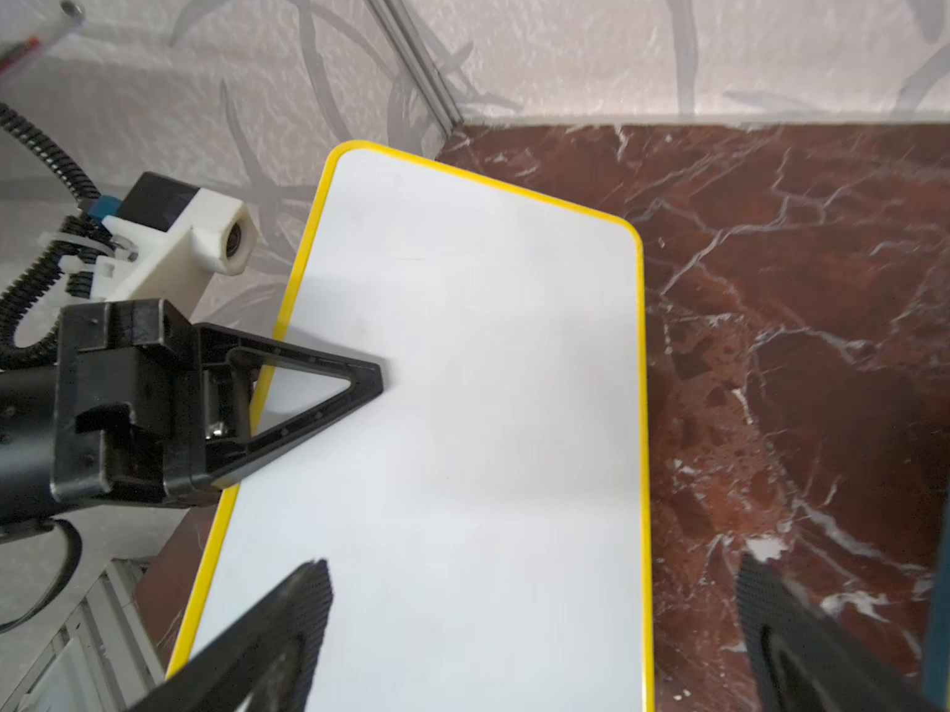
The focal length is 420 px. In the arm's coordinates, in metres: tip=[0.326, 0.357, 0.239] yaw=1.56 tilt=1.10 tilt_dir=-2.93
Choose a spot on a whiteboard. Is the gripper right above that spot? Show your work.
Whiteboard: pixel (467, 496)
Where the gripper would land: (654, 617)
Error right in the picture ≈ -0.076 m
Error up in the picture ≈ 0.047 m
Picture right, in the arm's axes = (cos(yaw), sin(yaw)) = (cos(1.56), sin(1.56)) = (0.011, 1.000)
Picture up, in the arm's axes = (-sin(yaw), cos(yaw)) = (-1.000, 0.011)
Move = error right · picture right + error up · picture up = -0.076 · (0.011, 1.000) + 0.047 · (-1.000, 0.011) = (-0.048, -0.075) m
Goal = tip + move = (0.326, 0.357) + (-0.048, -0.075) = (0.278, 0.282) m
Length of the move = √((-0.048)² + (-0.075)²) = 0.089 m
Lined up (within 0.02 m)? 0.089 ≥ 0.02, so no
